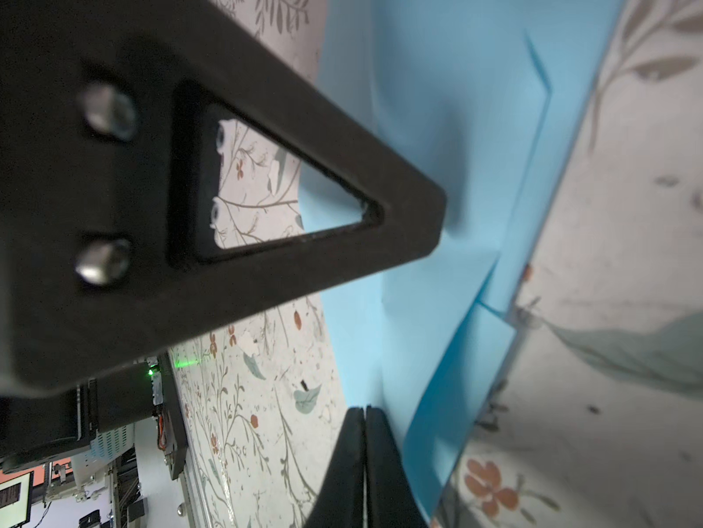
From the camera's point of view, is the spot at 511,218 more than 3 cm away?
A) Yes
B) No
A)
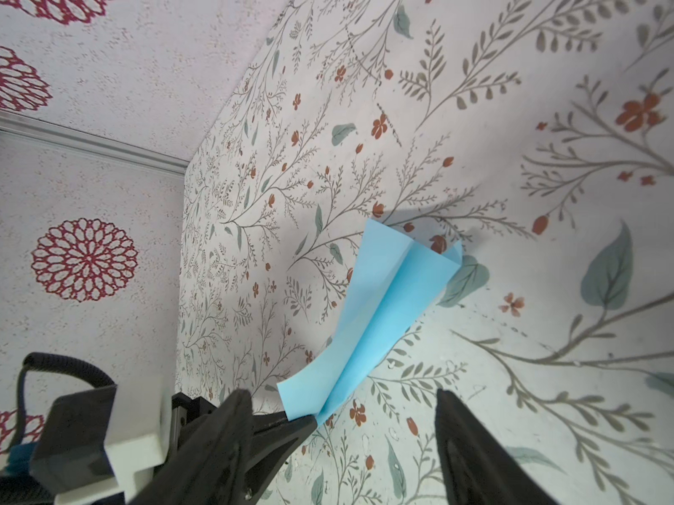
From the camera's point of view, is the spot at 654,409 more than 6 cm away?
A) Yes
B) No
A)
